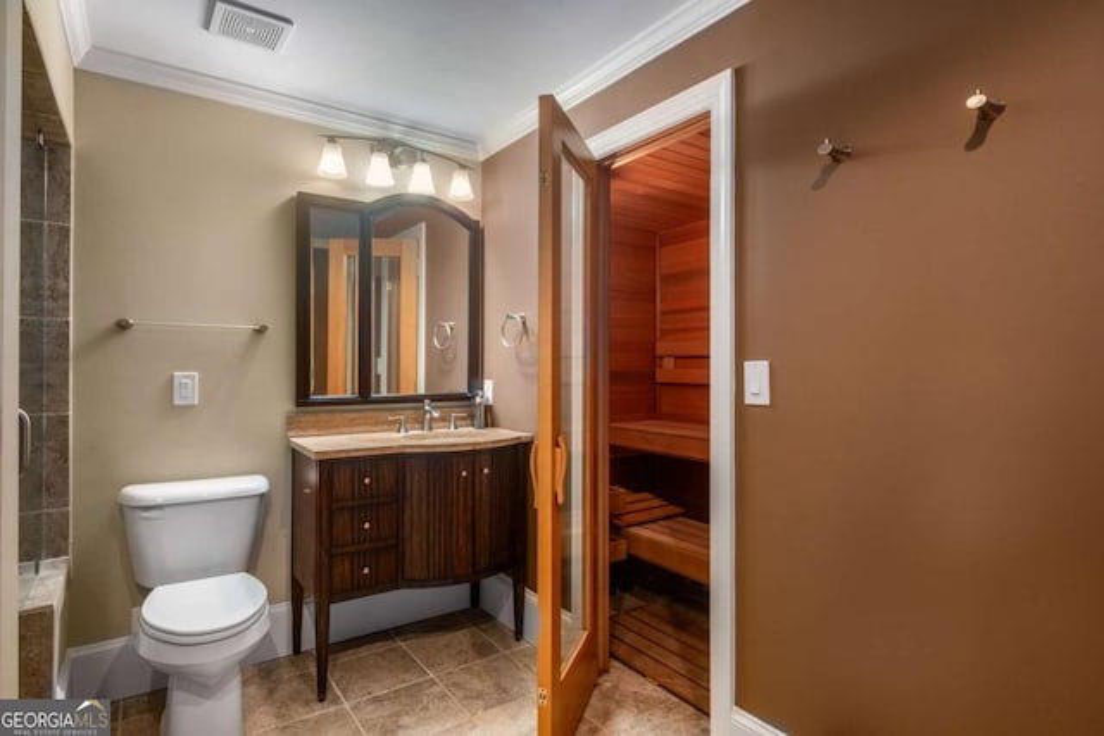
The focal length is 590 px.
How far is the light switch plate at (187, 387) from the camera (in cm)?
233.2
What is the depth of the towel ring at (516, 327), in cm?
280.1
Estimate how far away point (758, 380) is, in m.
1.736
